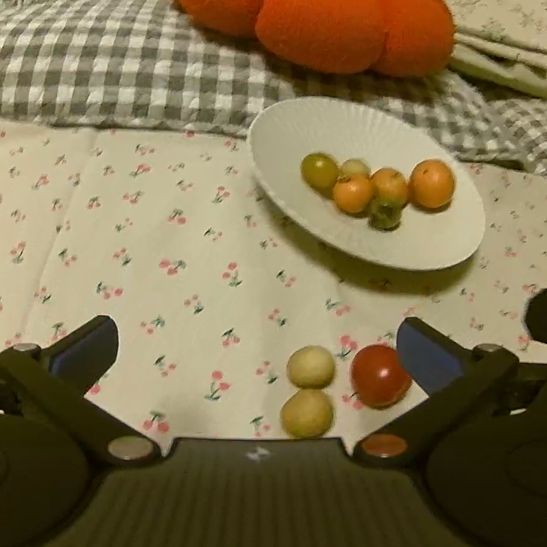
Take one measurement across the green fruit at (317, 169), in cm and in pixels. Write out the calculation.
Real span ≈ 3.1 cm
Endpoints: (302, 160), (335, 181)
Apparent span = √((335 − 302)² + (181 − 160)²) = 39 px
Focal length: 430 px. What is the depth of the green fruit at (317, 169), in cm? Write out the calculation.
Depth = focal length × real span / apparent span = 430 × 3.1 / 39 = 34.2 cm
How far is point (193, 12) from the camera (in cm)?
40.3
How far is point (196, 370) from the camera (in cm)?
23.2
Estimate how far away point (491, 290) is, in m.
0.313
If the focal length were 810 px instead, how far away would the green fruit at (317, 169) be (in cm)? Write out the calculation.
Depth = focal length × real span / apparent span = 810 × 3.1 / 39 = 64.4 cm
